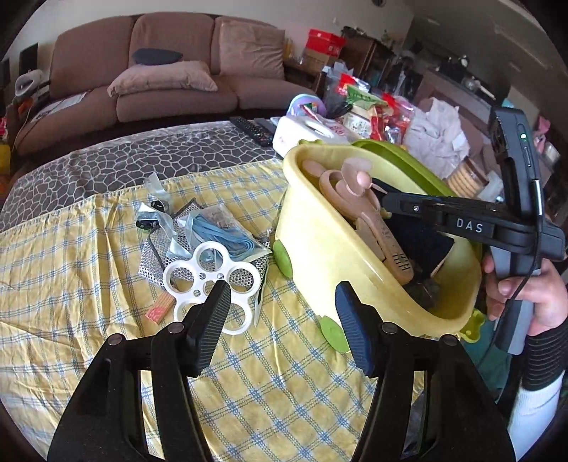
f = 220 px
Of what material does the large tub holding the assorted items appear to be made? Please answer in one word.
Plastic

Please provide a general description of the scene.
The photo shows a domestic living area in which a yellow tub holding assorted items rests on a checked cloth, beside a small pile containing a white ring-shaped object and a blue coiled cord. A person on the right holds a dark handheld device, while two black gripper fingers extend into view from the bottom edge. A brown sofa with cushions and a cluttered collection of household items are visible in the background.

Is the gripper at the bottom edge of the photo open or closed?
It is open.

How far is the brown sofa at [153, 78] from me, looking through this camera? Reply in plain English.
About 671 mm.

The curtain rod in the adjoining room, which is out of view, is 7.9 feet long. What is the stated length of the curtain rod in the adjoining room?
The stated length of the curtain rod is 7.9 feet.

